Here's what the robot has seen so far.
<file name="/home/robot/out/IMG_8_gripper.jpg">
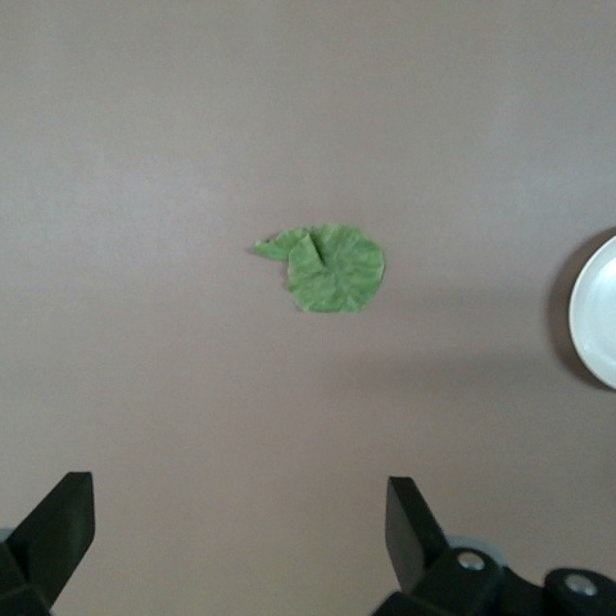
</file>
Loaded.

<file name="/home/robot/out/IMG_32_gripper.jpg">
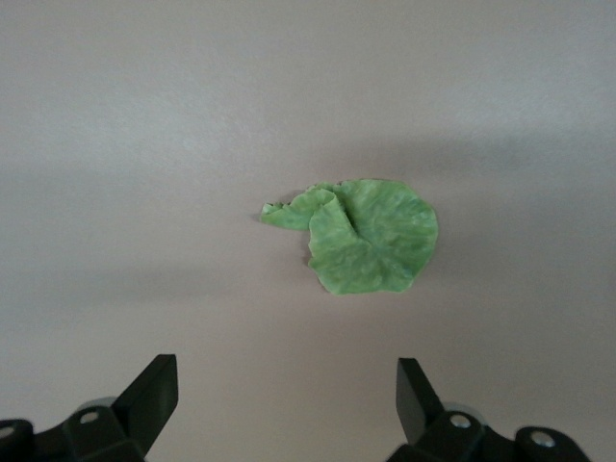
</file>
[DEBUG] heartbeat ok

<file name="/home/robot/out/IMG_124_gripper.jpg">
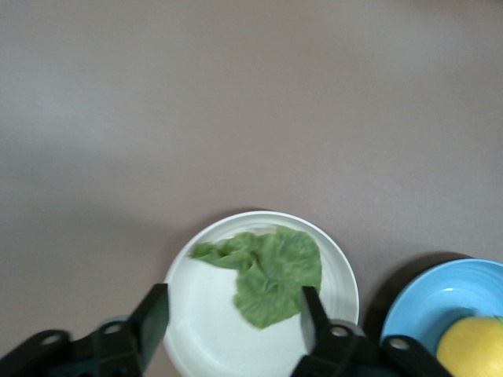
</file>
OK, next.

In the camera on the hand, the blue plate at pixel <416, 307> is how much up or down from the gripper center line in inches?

down: 2.8

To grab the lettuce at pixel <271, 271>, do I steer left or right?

right

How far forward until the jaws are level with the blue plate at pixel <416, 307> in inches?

5.7

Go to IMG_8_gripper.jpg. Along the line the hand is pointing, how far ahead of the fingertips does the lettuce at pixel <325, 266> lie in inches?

16.4

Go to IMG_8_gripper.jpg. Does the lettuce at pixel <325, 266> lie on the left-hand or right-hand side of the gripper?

right

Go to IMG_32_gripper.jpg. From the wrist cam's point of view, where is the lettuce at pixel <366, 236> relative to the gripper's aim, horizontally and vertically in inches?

right: 2.3, then up: 1.9

